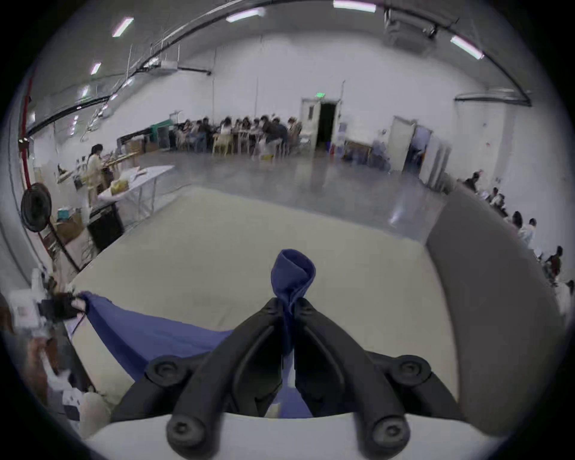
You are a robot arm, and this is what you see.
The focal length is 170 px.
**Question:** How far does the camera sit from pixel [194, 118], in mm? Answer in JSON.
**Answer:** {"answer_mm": 6941}

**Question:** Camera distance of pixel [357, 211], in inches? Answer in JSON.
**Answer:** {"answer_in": 94.2}

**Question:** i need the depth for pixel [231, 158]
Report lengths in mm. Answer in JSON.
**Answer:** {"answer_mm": 4503}

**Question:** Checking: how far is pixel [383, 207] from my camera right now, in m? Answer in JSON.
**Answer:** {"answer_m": 2.664}

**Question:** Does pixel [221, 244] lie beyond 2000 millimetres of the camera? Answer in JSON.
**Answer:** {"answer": false}

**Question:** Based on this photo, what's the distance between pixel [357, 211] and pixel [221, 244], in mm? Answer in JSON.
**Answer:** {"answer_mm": 2111}

